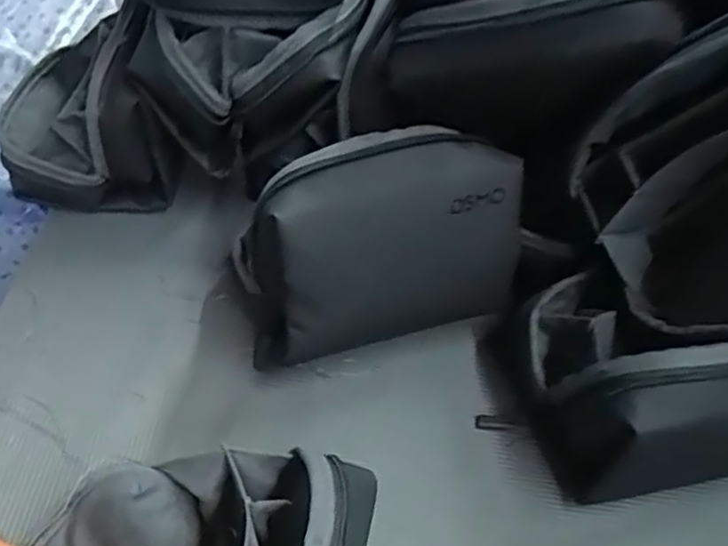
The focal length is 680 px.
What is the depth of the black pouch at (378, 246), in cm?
42.4
